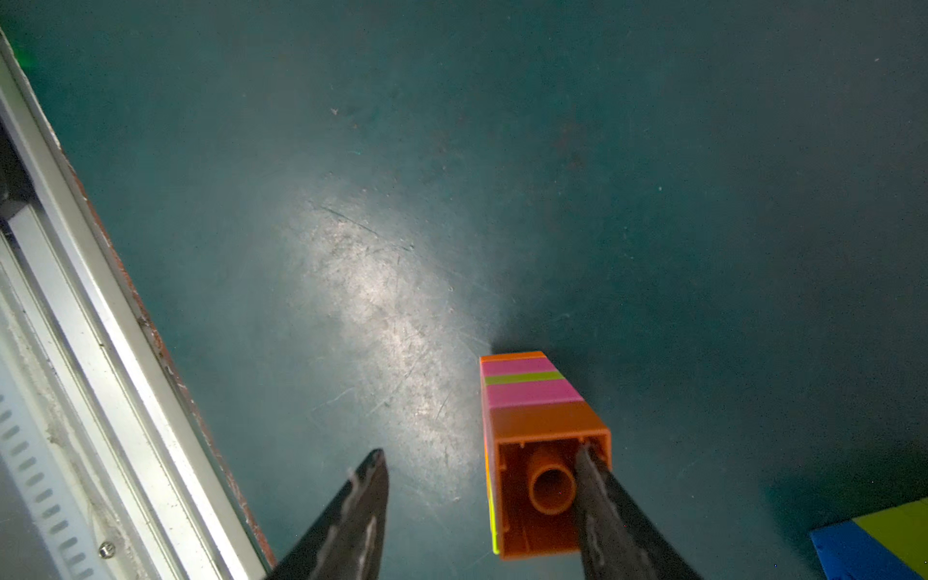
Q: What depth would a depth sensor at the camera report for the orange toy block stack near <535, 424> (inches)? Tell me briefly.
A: The camera is 3.9 inches from the orange toy block stack near <535, 424>.
